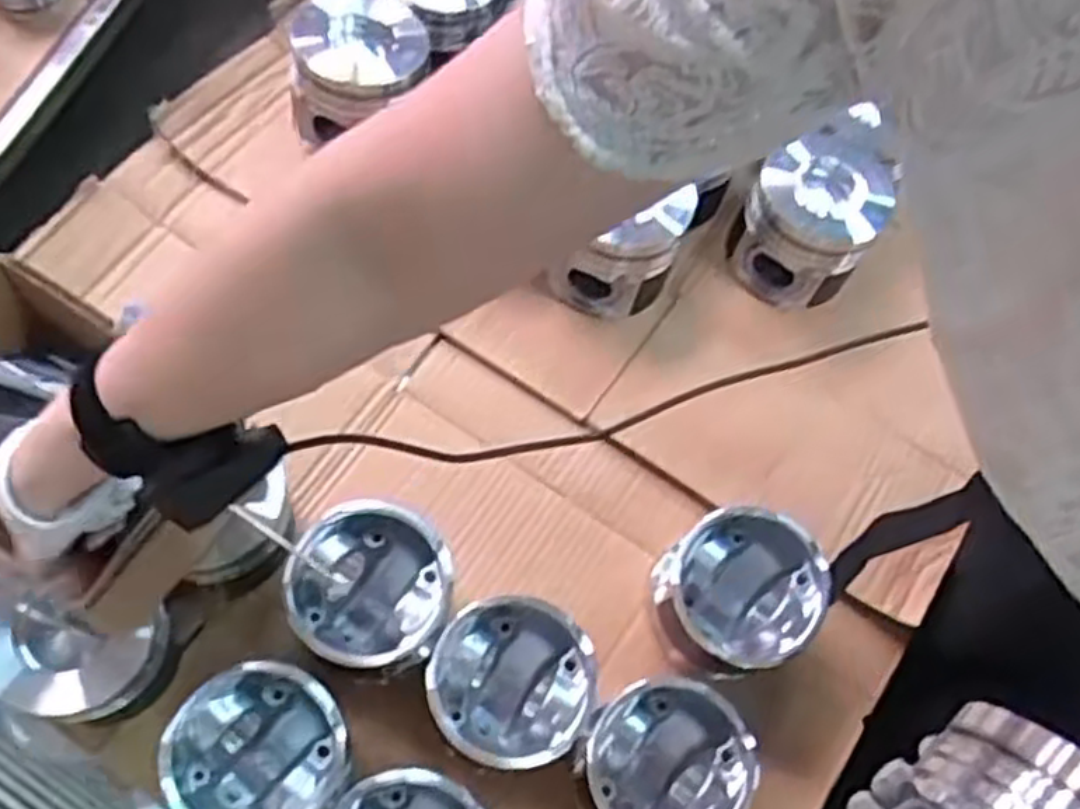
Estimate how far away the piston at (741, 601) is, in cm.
71.8
